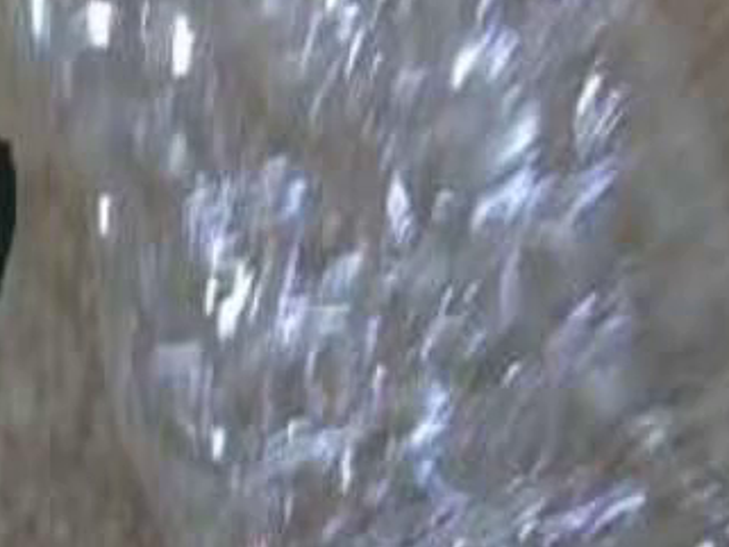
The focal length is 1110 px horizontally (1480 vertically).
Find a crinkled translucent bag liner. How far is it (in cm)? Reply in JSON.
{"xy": [432, 343], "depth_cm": 17.3}
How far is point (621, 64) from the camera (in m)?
0.178
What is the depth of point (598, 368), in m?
0.175
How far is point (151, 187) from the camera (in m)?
0.173
